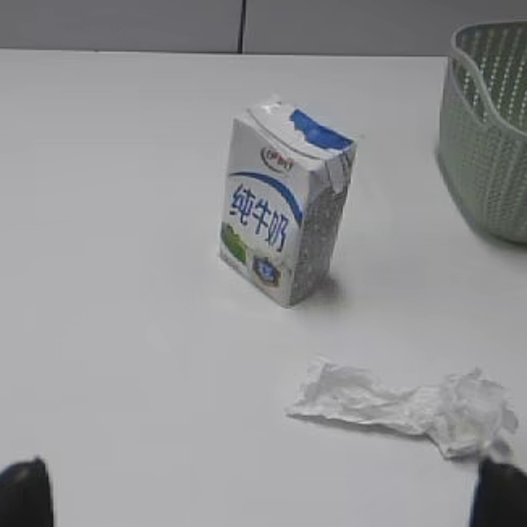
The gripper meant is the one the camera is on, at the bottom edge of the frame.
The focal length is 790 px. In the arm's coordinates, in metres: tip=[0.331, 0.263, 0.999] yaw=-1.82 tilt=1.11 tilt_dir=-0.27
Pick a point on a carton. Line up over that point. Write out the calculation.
Carton: at (283, 202)
Going straight down, the gripper lands: below the image
Offset right in the image ≈ 0.023 m
Offset up in the image ≈ 0.246 m
Image right, in the arm's axes = (cos(yaw), sin(yaw)) = (cos(-1.82), sin(-1.82)) = (-0.247, -0.969)
Image up, in the arm's axes = (-sin(yaw), cos(yaw)) = (0.969, -0.247)
Move = offset right × image right + offset up × image up = 0.023 × (-0.247, -0.969) + 0.246 × (0.969, -0.247) = (0.233, -0.083) m
Goal = tip + move = (0.331, 0.263) + (0.233, -0.083) = (0.564, 0.180) m
Length of the move = √(0.233² + (-0.083)²) = 0.247 m
Lined up before moving (within 0.02 m)? 0.247 ≥ 0.02, so no
